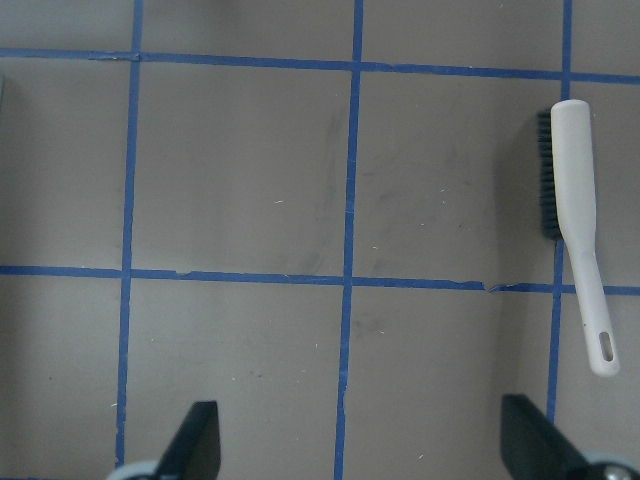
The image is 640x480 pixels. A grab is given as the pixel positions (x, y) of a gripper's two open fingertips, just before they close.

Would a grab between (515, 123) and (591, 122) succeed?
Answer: No

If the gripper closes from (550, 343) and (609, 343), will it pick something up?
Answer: No

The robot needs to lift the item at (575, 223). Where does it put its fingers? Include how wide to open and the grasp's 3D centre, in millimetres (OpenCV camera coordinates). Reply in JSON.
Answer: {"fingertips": [[533, 228], [599, 227]], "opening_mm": 73, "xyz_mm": [257, -9, 493]}

